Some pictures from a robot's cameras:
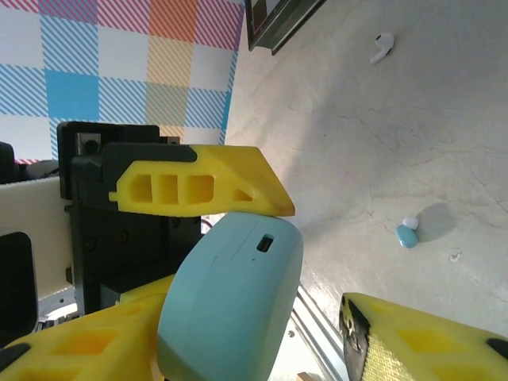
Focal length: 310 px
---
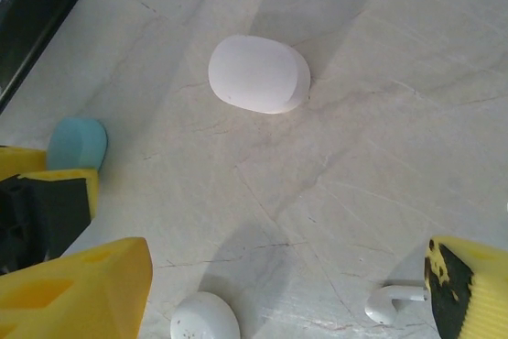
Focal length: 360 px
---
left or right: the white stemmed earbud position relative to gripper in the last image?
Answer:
Right.
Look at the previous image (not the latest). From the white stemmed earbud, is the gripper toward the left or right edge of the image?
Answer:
Left.
